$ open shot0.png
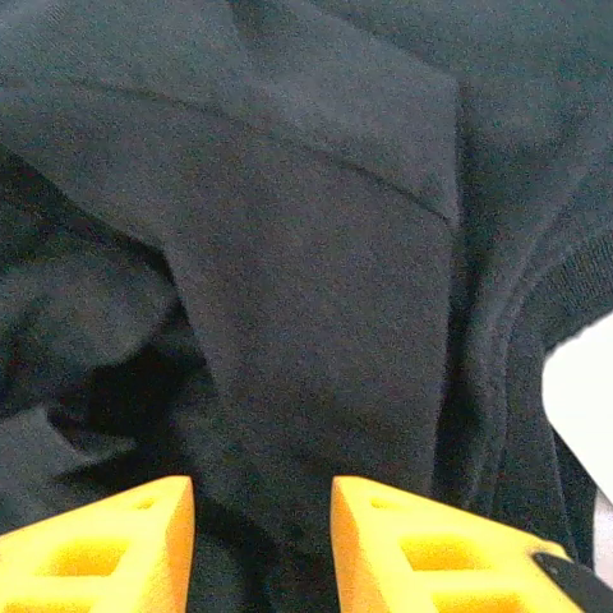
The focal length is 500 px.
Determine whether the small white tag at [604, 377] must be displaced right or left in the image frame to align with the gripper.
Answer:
left
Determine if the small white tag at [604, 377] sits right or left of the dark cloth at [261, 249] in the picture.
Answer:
right
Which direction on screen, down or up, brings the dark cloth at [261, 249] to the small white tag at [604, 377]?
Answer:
down
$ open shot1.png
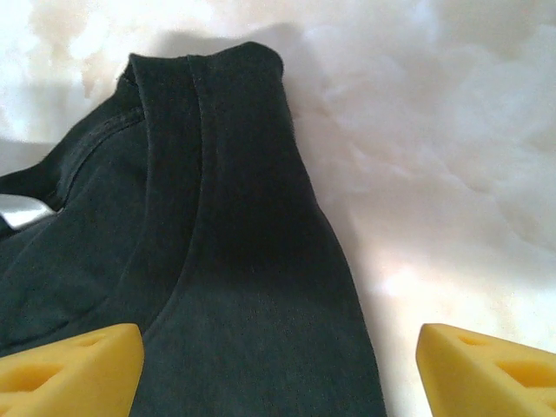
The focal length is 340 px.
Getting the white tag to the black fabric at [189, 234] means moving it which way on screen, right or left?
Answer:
right
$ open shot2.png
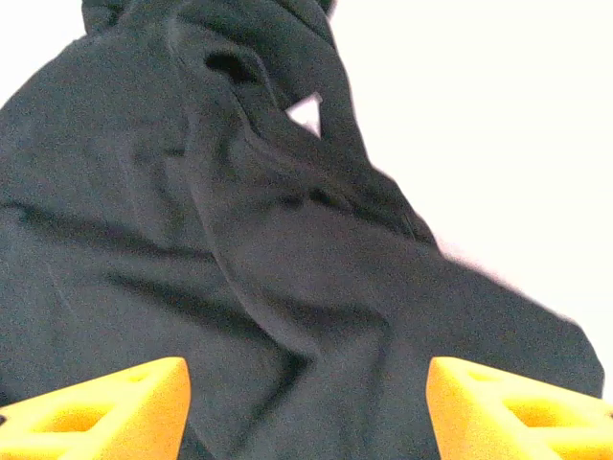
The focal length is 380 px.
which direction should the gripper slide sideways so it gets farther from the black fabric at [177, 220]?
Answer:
right
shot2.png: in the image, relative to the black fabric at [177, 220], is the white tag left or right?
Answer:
right
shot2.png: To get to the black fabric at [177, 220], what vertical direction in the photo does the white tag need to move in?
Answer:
down
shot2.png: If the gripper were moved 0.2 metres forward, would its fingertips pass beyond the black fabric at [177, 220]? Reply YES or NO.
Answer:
YES
